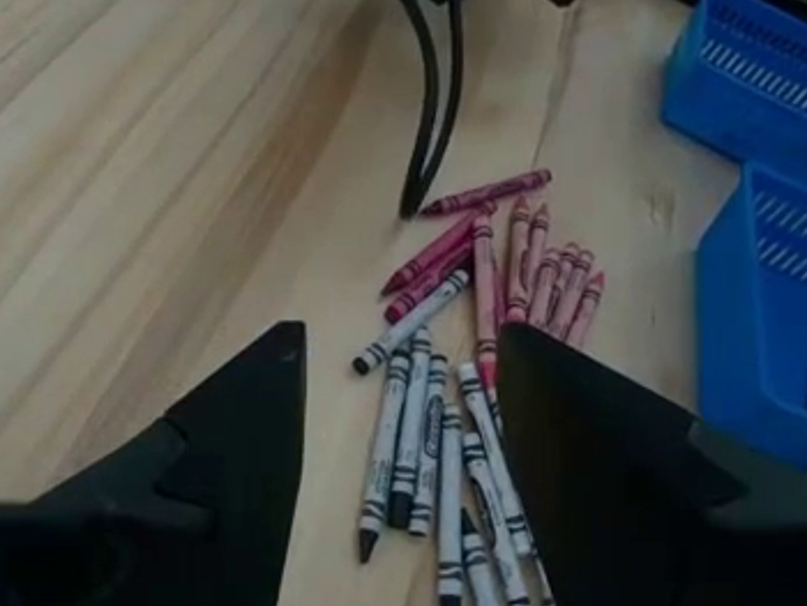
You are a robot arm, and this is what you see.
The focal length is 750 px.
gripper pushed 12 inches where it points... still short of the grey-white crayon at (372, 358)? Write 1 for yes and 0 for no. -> 0
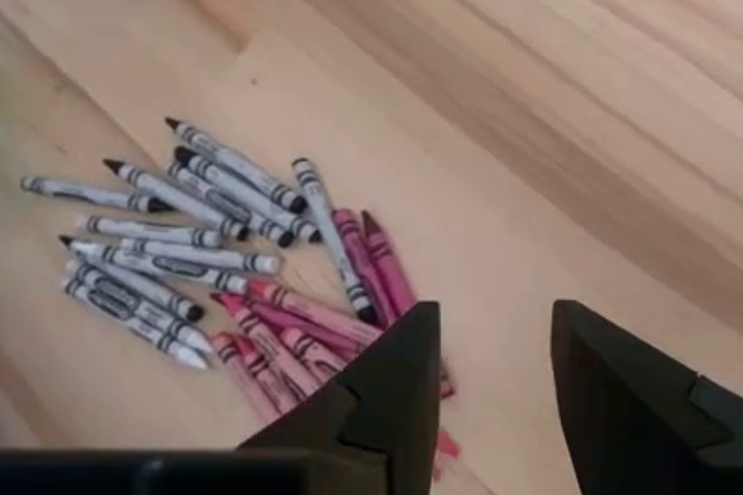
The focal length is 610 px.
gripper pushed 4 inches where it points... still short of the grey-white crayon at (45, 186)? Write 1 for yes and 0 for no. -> 1
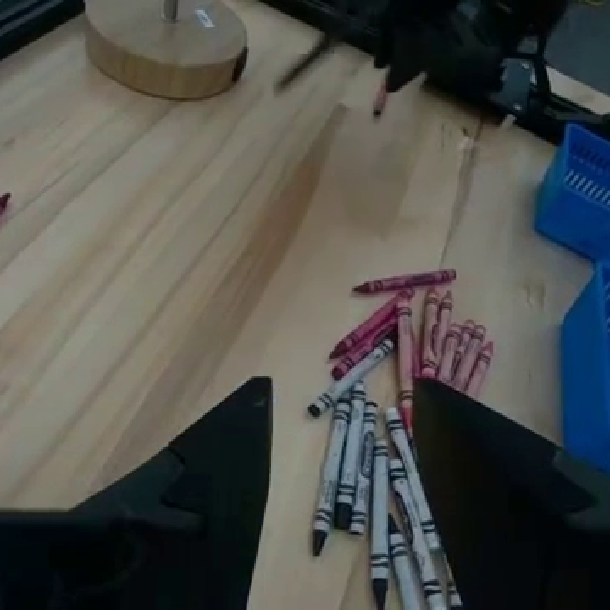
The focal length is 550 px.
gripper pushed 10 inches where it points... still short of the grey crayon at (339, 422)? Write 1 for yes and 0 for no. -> 0
